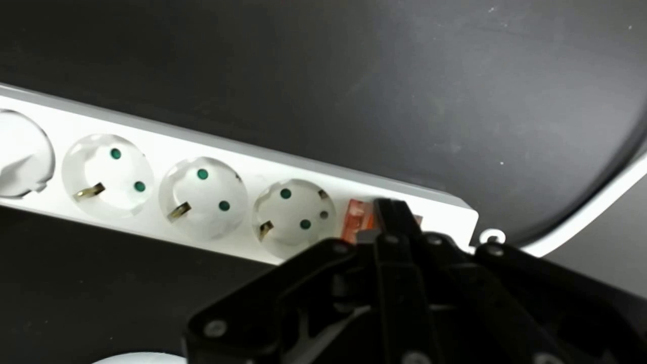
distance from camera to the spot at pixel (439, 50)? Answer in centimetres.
19.5 centimetres
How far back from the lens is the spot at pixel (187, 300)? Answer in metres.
0.220 metres
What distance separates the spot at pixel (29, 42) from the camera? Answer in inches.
7.3 inches
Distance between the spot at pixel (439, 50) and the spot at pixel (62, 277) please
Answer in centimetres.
24.6 centimetres
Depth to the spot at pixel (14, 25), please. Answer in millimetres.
185 millimetres
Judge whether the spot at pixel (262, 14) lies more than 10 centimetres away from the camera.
yep
